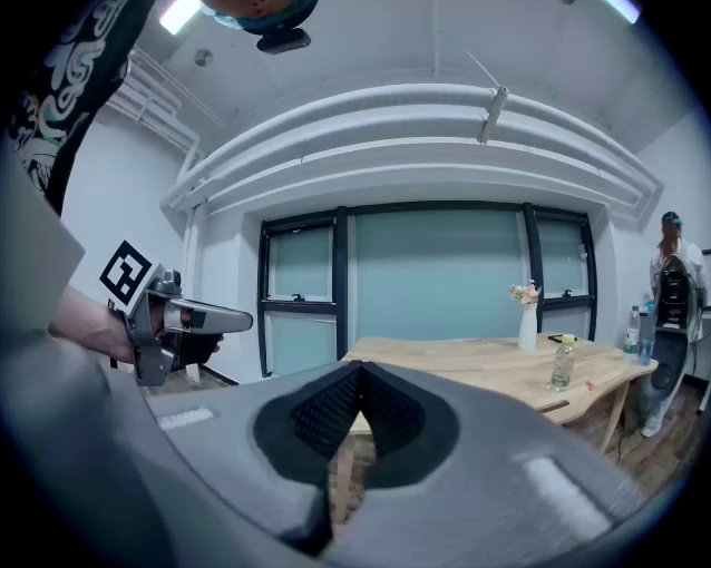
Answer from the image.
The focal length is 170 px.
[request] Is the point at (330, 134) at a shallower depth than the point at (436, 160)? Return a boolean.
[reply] true
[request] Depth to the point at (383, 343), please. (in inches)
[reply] around 39.5 inches
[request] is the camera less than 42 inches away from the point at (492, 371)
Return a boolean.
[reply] true
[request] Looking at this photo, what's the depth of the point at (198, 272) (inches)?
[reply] around 66.6 inches
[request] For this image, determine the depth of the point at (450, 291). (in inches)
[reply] around 53.8 inches
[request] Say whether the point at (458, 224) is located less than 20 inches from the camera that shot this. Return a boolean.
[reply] false
